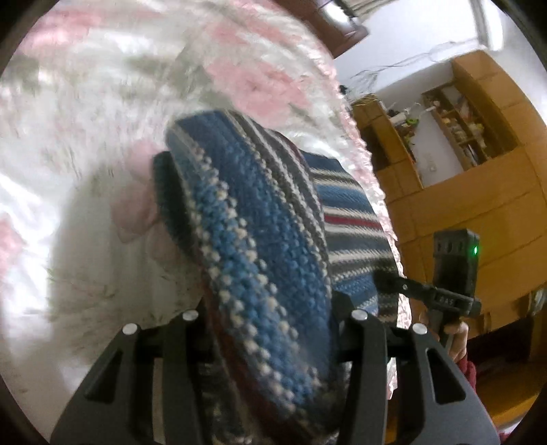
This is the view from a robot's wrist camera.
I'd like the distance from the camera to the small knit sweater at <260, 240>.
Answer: Depth: 3.1 inches.
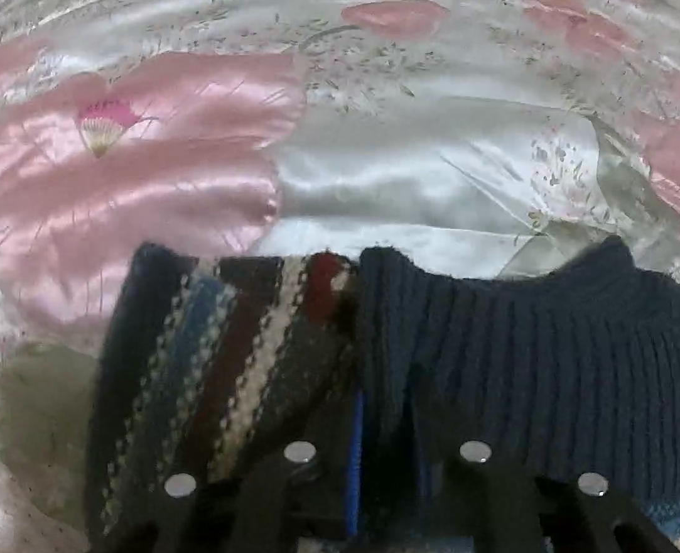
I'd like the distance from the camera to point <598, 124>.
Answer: Depth: 8.2 inches.
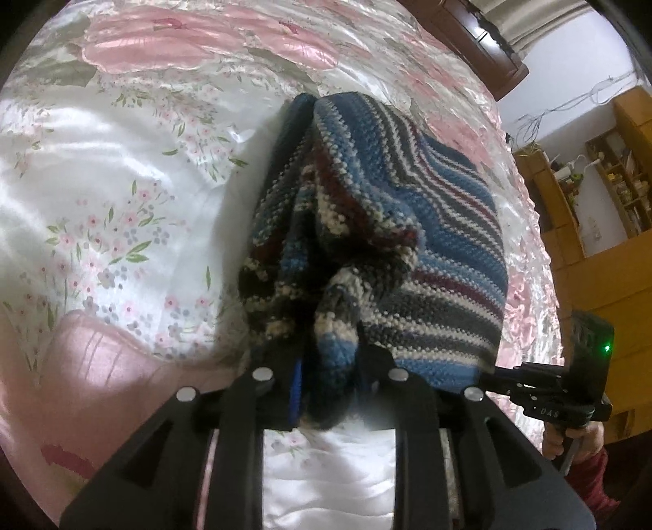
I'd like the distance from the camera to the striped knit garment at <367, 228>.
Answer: Depth: 4.1 inches.
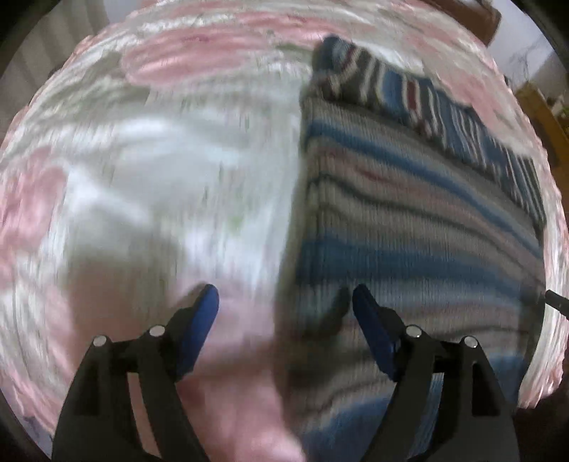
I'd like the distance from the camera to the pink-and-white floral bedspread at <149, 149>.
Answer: Depth: 5.3 inches.
